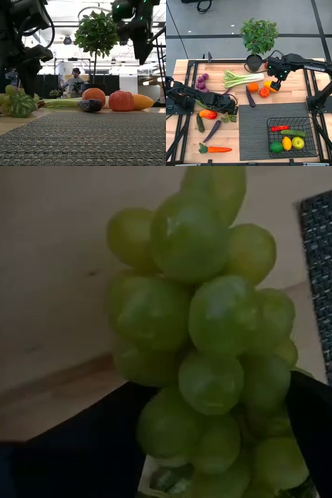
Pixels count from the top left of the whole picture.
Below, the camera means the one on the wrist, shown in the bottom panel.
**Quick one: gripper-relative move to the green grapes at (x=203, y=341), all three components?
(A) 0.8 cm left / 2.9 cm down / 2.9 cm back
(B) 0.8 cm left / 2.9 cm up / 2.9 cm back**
(B) 0.8 cm left / 2.9 cm up / 2.9 cm back

